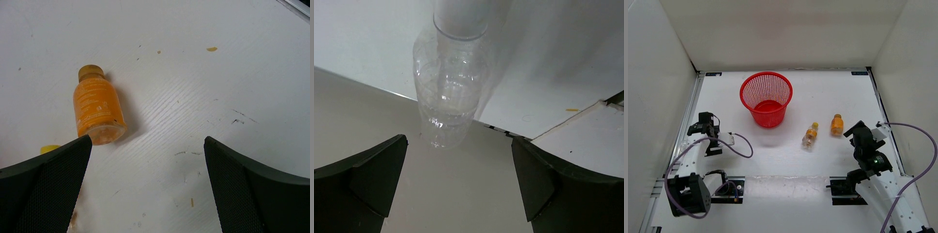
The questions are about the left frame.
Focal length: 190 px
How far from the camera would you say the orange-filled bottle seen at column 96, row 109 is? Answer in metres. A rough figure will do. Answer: ~0.23 m
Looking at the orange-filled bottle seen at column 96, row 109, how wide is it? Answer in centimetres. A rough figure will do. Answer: ~6 cm
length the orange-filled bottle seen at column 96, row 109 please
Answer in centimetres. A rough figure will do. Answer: ~12 cm
